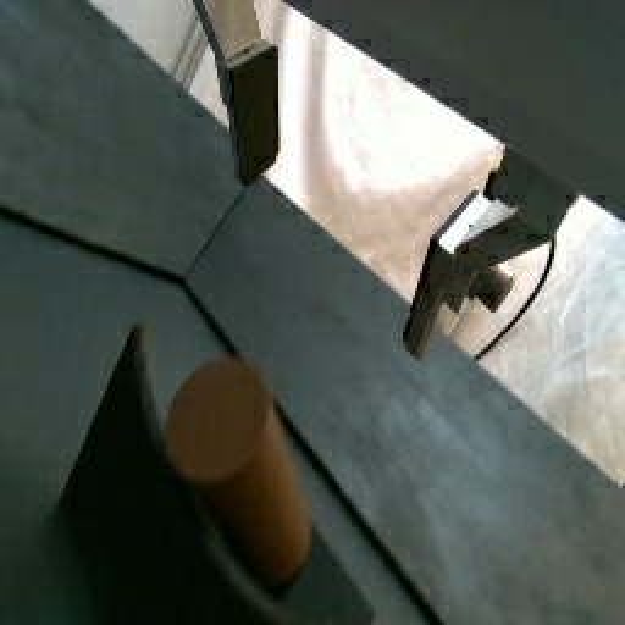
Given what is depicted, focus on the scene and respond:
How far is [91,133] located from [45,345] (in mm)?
229

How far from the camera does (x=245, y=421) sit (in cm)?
13.8

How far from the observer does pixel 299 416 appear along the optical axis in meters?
0.39

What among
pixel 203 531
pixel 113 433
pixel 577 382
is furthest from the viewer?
pixel 577 382

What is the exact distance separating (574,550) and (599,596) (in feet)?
0.09

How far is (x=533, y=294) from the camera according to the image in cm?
47.2

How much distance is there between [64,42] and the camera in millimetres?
386

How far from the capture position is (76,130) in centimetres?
38.9

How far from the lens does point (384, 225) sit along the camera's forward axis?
607mm

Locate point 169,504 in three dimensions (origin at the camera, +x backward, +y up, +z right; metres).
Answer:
(-0.141, -0.053, -0.050)

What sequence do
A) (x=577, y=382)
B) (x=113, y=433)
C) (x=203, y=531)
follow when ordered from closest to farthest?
(x=203, y=531) < (x=113, y=433) < (x=577, y=382)

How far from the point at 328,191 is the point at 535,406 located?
401 mm

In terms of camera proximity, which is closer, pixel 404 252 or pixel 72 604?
pixel 72 604

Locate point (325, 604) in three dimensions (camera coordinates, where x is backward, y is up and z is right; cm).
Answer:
(-19.8, -11.3, 1.1)

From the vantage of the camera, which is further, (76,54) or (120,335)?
(76,54)

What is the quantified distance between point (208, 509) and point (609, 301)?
1.478ft

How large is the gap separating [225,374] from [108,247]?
1.060 feet

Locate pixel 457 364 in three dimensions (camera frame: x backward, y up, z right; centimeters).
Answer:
(-42.4, -4.2, 17.0)

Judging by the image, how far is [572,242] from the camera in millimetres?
459

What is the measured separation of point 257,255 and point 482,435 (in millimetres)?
318

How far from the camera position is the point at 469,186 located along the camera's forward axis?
54.9 centimetres

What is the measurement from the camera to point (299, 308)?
0.47m

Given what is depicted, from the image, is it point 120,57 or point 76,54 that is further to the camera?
point 120,57
